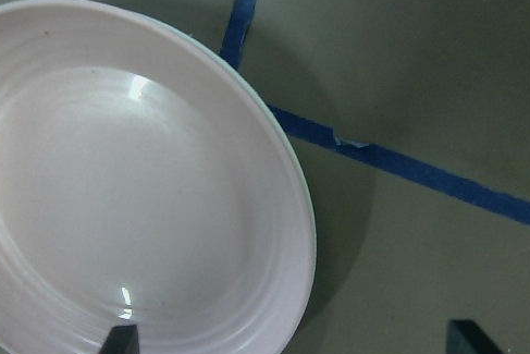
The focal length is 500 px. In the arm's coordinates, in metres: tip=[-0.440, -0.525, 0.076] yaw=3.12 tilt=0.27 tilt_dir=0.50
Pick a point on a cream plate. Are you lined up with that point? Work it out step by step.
Cream plate: at (100, 179)
Going straight down, the gripper lands at: (311, 253)
Error right in the image ~ -0.109 m
Error up in the image ~ 0.023 m
Image right, in the arm's axes = (cos(yaw), sin(yaw)) = (cos(3.12), sin(3.12)) = (-1.000, 0.022)
Image up, in the arm's axes = (-sin(yaw), cos(yaw)) = (-0.022, -1.000)
Move = error right * image right + error up * image up = -0.109 * (-1.000, 0.022) + 0.023 * (-0.022, -1.000) = (0.108, -0.025) m
Goal = tip + move = (-0.440, -0.525) + (0.108, -0.025) = (-0.332, -0.550) m
Length of the move = sqrt(0.108**2 + (-0.025)**2) = 0.111 m
Lined up (within 0.02 m)? 0.111 >= 0.02, so no
